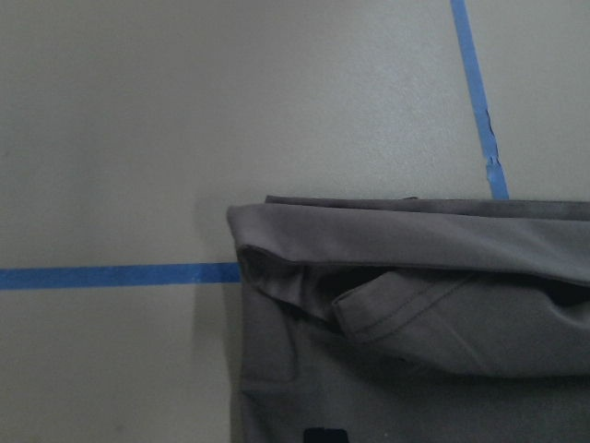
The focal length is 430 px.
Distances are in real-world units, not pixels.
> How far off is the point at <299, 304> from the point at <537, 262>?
11.2 cm
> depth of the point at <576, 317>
19.4 cm
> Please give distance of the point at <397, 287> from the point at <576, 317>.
8.4 cm
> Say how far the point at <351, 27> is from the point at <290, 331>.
18.9 cm
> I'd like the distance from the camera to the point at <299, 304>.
20.0 cm
